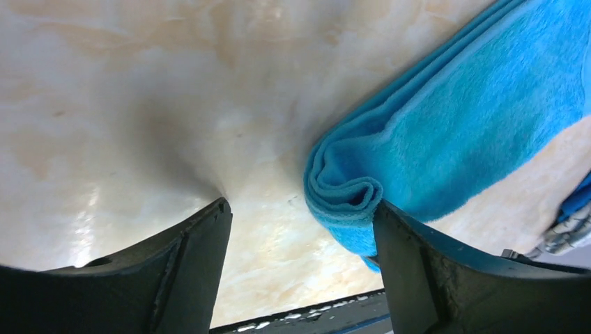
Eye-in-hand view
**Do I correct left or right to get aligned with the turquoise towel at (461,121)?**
Right.

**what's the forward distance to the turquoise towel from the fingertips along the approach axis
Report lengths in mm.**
52 mm.

